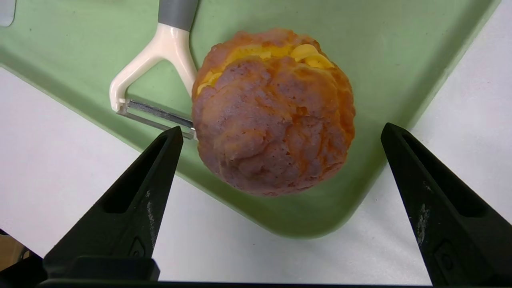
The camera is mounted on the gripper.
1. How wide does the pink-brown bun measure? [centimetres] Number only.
6.8
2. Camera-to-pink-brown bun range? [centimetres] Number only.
9.3
